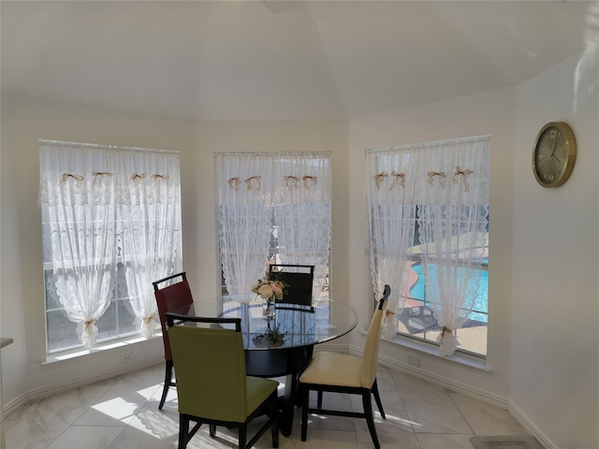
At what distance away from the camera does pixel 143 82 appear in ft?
10.7

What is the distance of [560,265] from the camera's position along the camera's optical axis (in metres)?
2.35

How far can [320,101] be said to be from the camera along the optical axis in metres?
3.66

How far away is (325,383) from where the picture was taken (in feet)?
8.18

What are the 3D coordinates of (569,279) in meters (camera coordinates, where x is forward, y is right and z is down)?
(2.28, 1.65, 0.34)

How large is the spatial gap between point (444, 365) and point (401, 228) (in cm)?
126

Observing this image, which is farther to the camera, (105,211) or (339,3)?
(105,211)

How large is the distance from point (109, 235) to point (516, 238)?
3.49m

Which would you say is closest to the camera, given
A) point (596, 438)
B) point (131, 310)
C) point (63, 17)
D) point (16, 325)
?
point (596, 438)

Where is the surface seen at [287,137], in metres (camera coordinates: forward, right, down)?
(3.91, -0.12, -0.91)

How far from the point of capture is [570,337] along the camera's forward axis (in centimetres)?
227

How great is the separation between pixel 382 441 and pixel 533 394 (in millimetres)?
1119

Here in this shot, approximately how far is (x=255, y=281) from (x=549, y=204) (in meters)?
2.71

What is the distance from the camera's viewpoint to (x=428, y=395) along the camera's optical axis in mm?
3129

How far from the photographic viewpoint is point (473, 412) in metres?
2.87

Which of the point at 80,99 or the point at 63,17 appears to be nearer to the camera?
the point at 63,17

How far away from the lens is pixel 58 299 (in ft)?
10.7

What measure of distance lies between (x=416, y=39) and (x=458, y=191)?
1.24 metres

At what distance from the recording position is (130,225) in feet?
11.8

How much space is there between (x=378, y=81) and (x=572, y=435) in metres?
2.88

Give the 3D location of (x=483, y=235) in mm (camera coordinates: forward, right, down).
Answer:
(3047, 1508, 88)

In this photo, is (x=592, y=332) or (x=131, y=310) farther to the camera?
(x=131, y=310)

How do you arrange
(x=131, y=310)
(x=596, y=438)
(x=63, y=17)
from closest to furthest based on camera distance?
(x=596, y=438) → (x=63, y=17) → (x=131, y=310)
